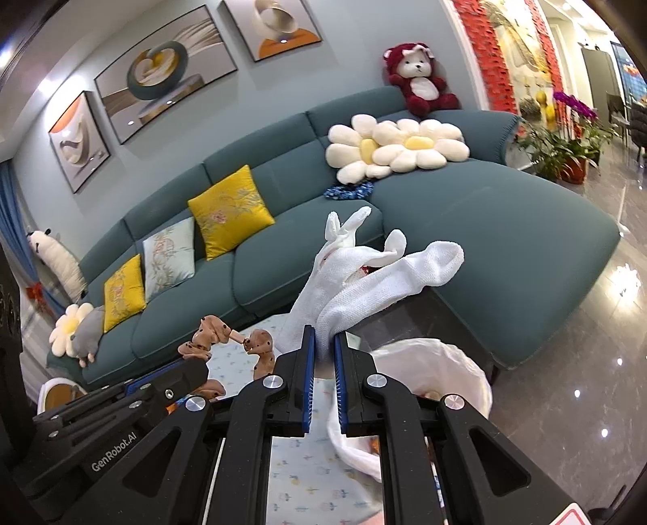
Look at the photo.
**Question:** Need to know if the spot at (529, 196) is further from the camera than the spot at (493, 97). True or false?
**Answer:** false

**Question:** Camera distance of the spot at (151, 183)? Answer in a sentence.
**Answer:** The spot at (151, 183) sits 1.34 metres from the camera.

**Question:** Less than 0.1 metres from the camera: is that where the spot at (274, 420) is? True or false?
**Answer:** true

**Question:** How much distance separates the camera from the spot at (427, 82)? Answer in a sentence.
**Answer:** The photo places the spot at (427, 82) at a depth of 1.26 metres.

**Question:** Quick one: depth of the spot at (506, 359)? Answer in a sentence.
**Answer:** The spot at (506, 359) has a depth from the camera of 0.43 metres.

